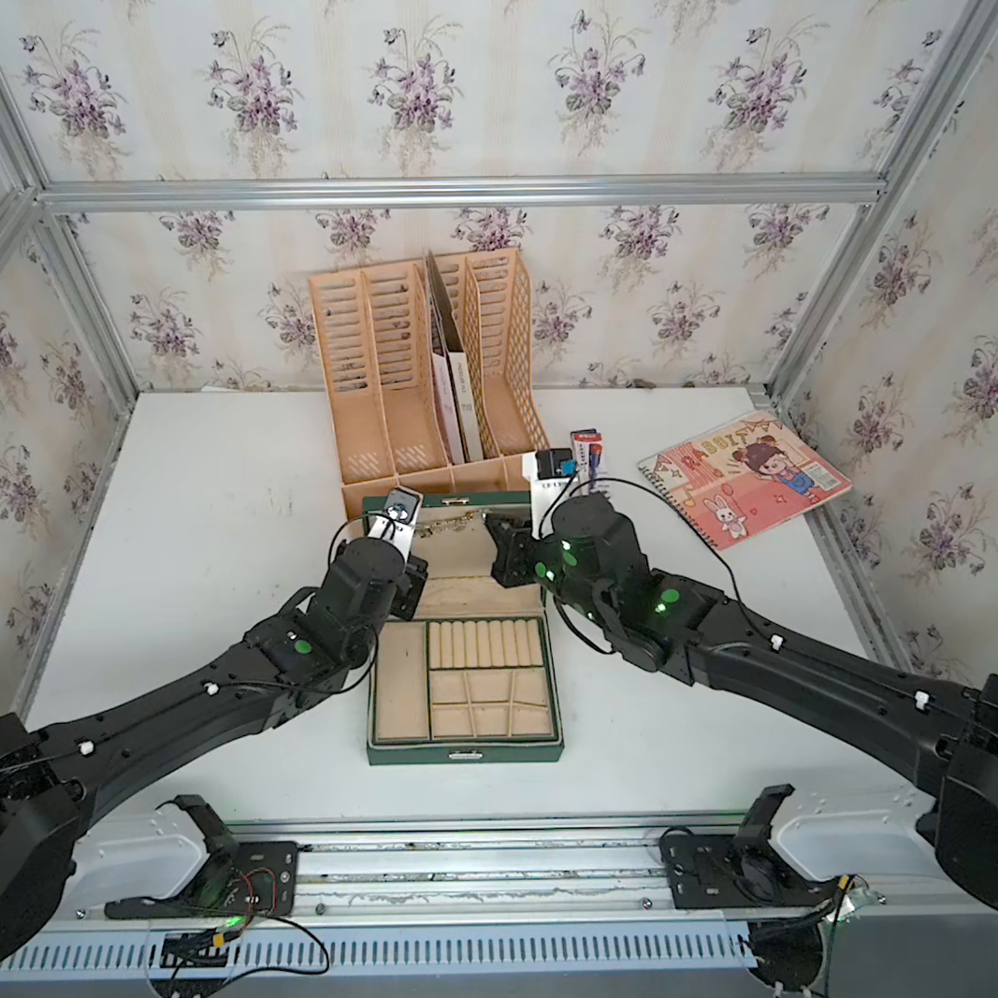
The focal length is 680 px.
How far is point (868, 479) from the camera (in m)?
1.065
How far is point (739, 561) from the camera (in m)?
1.020
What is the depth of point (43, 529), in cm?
101.4
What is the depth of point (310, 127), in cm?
92.8
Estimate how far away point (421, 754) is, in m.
0.787
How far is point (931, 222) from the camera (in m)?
0.925
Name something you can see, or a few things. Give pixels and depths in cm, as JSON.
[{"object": "pink cartoon spiral notebook", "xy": [742, 481], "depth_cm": 110.3}, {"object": "books in file organizer", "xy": [457, 368], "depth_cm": 86.8}]
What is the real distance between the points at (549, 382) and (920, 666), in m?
0.701
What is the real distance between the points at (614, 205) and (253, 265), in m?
0.569
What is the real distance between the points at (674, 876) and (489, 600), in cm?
36.4
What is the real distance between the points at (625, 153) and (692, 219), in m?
0.160
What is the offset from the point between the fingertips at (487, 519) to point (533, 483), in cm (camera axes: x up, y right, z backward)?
4.6, 4.0, 9.0
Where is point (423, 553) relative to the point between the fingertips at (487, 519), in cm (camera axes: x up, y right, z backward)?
-5.0, -7.6, -7.3
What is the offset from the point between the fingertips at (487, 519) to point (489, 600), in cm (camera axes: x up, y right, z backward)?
-11.9, 1.2, -11.3
